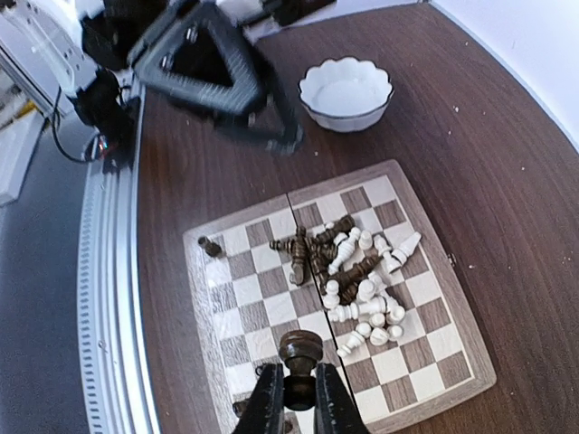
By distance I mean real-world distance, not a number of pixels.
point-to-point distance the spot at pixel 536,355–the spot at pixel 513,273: 0.105 m
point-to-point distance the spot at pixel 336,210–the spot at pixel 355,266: 0.076 m
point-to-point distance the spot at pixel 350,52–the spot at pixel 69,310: 0.662 m
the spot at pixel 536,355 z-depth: 0.249 m
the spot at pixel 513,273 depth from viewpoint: 0.298 m
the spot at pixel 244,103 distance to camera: 0.139 m
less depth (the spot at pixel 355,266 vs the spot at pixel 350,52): the spot at pixel 355,266
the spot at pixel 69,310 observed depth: 0.378 m
